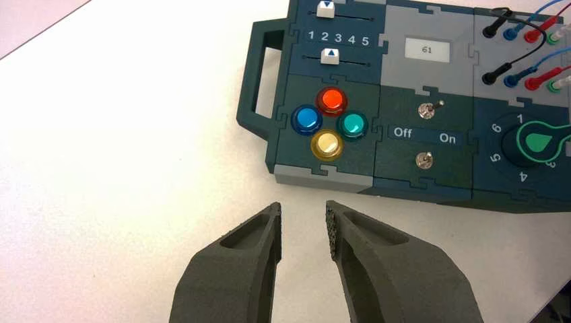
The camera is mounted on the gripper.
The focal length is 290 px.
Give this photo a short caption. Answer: Robot gripper facing a control panel
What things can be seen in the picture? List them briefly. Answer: control panel, buttons, sliders, switches, knob, cables, gripper fingers
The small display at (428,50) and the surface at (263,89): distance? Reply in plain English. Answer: Close to 20.5 centimetres.
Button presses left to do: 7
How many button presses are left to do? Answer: There are 7 button presses left to do.
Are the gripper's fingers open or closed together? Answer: The gripper's fingers are open, with a gap between them.
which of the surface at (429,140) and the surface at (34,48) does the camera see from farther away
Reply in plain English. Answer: the surface at (34,48)
